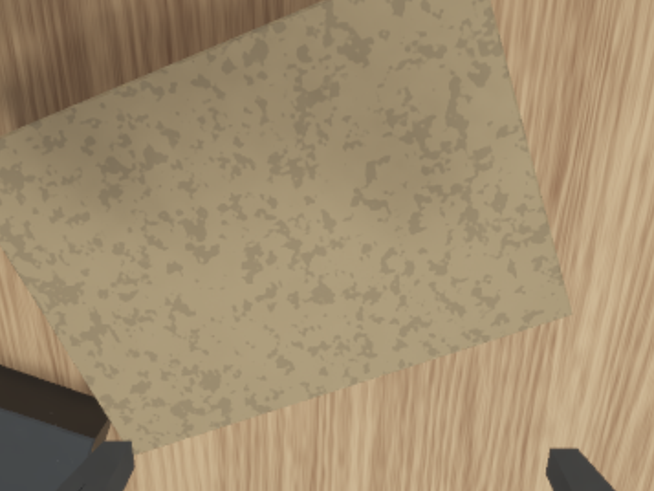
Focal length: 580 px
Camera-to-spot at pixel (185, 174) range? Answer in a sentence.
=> In camera coordinates, the spot at pixel (185, 174) has a depth of 15.7 cm.
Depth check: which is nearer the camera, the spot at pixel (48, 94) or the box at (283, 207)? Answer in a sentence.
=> Out of the spot at pixel (48, 94) and the box at (283, 207), closest to the camera is the box at (283, 207).
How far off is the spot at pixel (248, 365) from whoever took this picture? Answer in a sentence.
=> The picture puts the spot at pixel (248, 365) at a depth of 17.5 cm.
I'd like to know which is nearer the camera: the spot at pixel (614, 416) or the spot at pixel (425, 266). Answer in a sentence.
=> In the depth comparison of the spot at pixel (614, 416) and the spot at pixel (425, 266), the closer one is the spot at pixel (425, 266).
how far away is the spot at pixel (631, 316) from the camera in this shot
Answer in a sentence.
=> The camera's distance to the spot at pixel (631, 316) comes out to 21.3 cm.
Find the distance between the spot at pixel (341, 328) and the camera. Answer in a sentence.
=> The camera's distance to the spot at pixel (341, 328) comes out to 17.0 cm.
